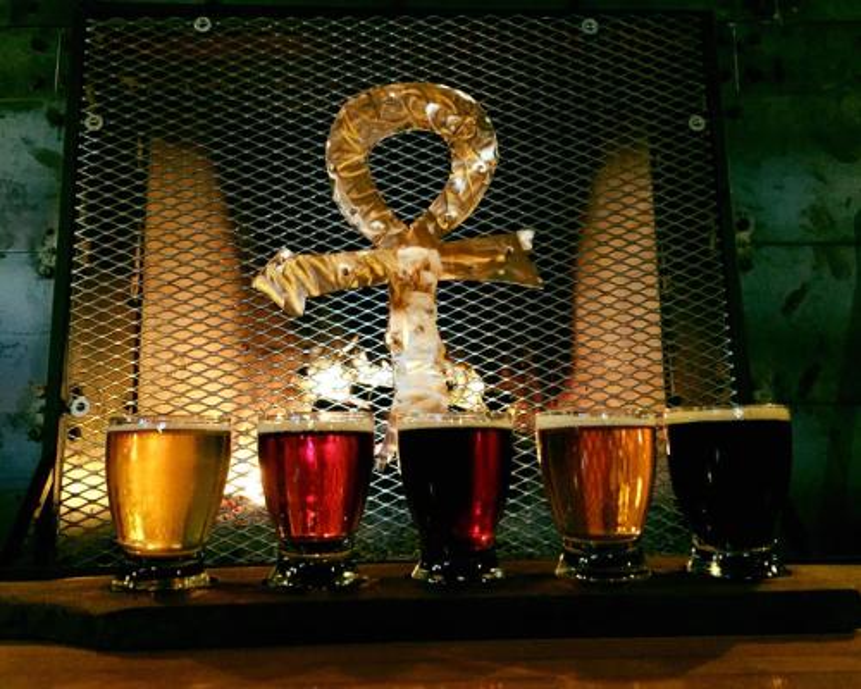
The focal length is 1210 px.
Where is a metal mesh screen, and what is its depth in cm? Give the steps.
Position in the image: (266, 190)
Edge pixels: (74, 267), (715, 200)
Apparent size = √((715 − 74)² + (267 − 200)²) = 644 px
Real size ≈ 53.7 cm
Distance = focal length × real size ÷ apparent size = 1210 × 53.7 ÷ 644 = 100.9 cm
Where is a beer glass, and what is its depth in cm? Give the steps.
Position in the image: (166, 496)
Edge pixels: (157, 589), (173, 417)
Apparent size = √((173 − 157)² + (589 − 417)²) = 173 px
Real size ≈ 10.3 cm
Distance = focal length × real size ÷ apparent size = 1210 × 10.3 ÷ 173 = 72.0 cm
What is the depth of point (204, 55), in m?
1.035
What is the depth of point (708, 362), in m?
0.984
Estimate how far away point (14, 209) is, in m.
1.201
